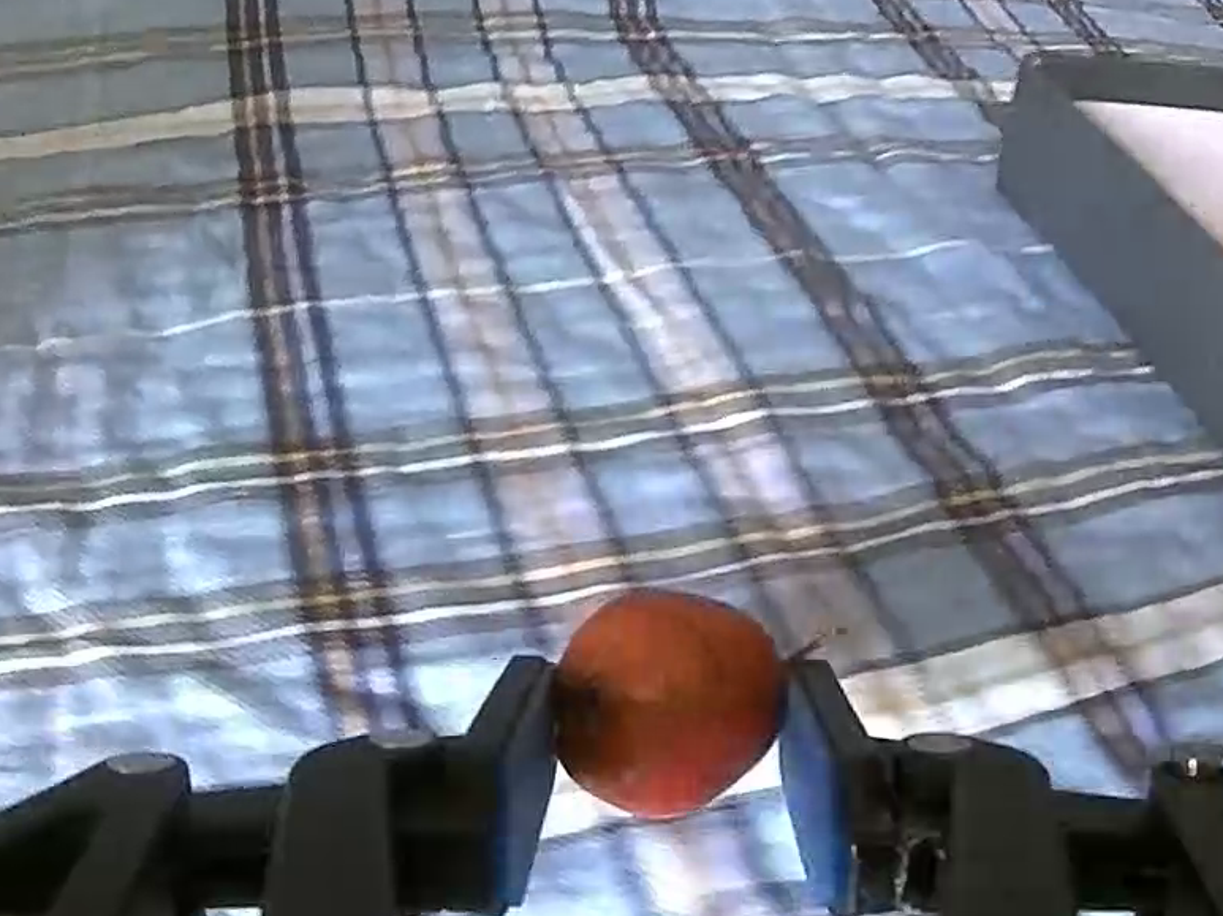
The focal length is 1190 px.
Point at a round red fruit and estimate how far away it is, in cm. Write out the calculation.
Pixel: (671, 726)
Opposite edges: (614, 809), (715, 600)
Span in the image = √((715 - 614)² + (809 - 600)²) = 232 px
Physical span ≈ 2.9 cm
Depth = focal length · physical span / span in the image = 1190 · 2.9 / 232 = 14.9 cm
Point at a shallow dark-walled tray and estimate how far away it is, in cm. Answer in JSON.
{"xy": [1151, 244], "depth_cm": 26.9}
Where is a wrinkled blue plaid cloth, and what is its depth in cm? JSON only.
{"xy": [201, 307], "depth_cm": 25.1}
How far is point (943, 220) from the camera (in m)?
0.31
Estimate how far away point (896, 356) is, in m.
0.27
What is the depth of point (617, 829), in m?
0.17
